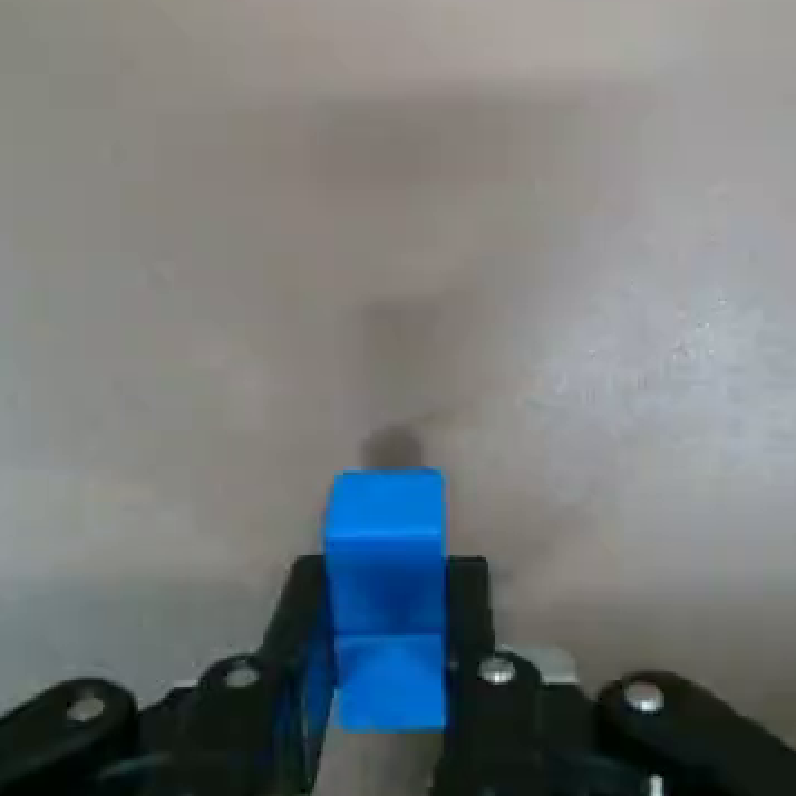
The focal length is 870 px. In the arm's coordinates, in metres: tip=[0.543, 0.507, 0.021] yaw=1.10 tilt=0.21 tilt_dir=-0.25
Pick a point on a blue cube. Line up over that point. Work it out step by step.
Blue cube: pixel (386, 534)
Spot straight below the gripper: (397, 593)
Error right in the picture ≈ -0.001 m
Error up in the picture ≈ 0.024 m
Picture right, in the arm's axes = (cos(yaw), sin(yaw)) = (cos(1.10), sin(1.10)) = (0.454, 0.891)
Picture up, in the arm's axes = (-sin(yaw), cos(yaw)) = (-0.891, 0.454)
Move = error right × picture right + error up × picture up = -0.001 × (0.454, 0.891) + 0.024 × (-0.891, 0.454) = (-0.022, 0.010) m
Target = tip + move = (0.543, 0.507) + (-0.022, 0.010) = (0.521, 0.517) m
Length of the move = √((-0.022)² + 0.010²) = 0.024 m
Lined up before the move (within 0.02 m)? 0.024 ≥ 0.02, so no
